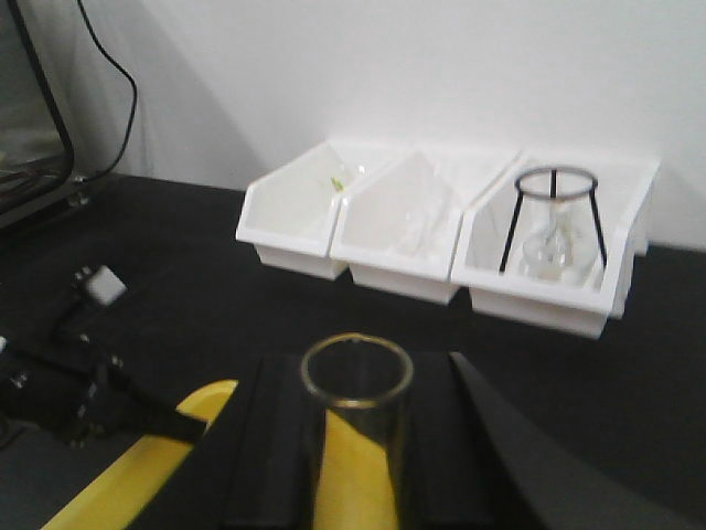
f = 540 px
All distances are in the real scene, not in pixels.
[request] Measure pixel <236, 195> to pixel <107, 139>, straight line. Reply in plain English.
[reply] From pixel <236, 195> to pixel <107, 139> it is 15.8 inches.
[request] If I'm looking through this camera, how far away is pixel <107, 139>? Reply in plain English.
[reply] In camera coordinates, pixel <107, 139> has a depth of 48.3 inches.
[request] How far is pixel <462, 209> from where the picture was taken? Reply in plain English.
[reply] From the lens, pixel <462, 209> is about 23.5 inches away.
